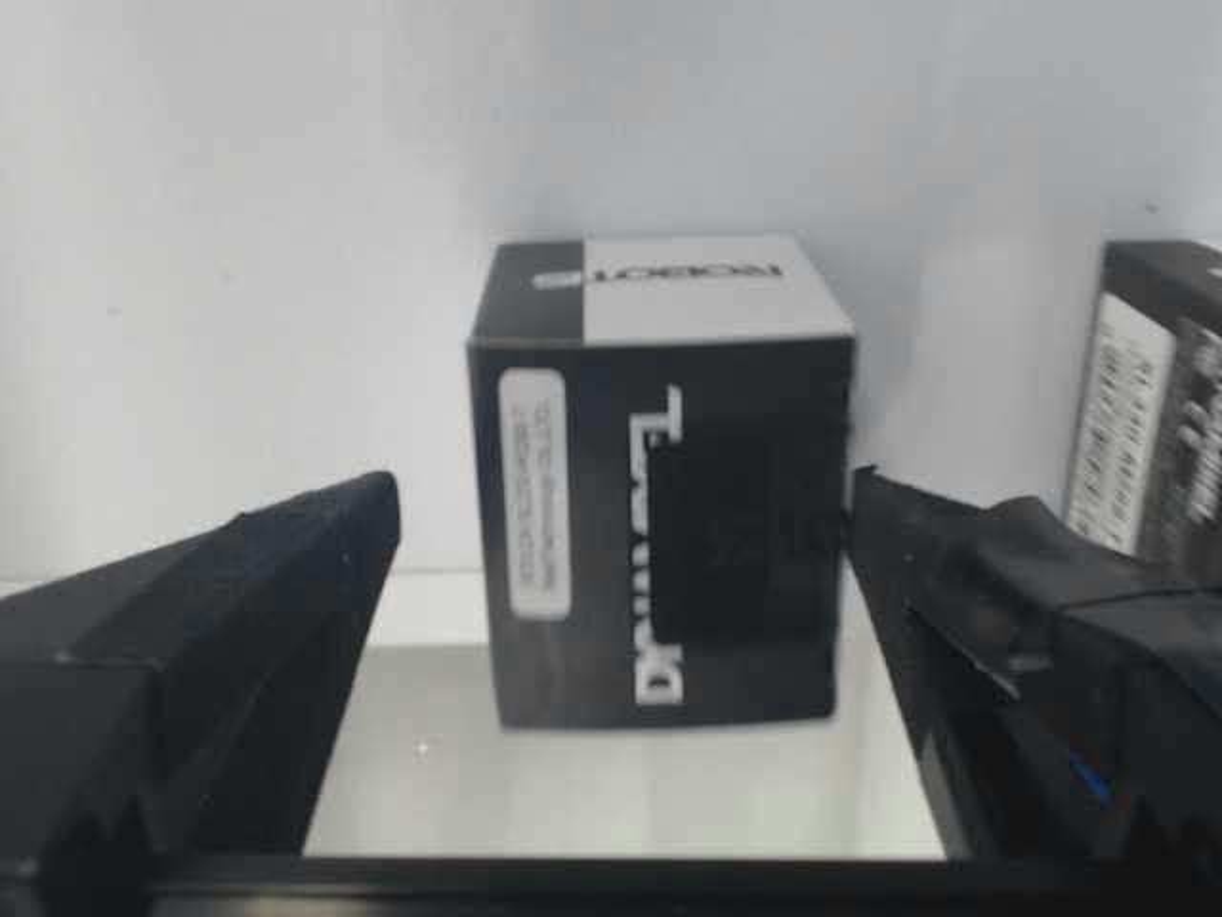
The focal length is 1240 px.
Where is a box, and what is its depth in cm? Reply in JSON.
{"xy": [659, 381], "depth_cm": 15.2}
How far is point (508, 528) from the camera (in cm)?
16.2
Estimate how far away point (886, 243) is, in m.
0.20
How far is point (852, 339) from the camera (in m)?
0.15
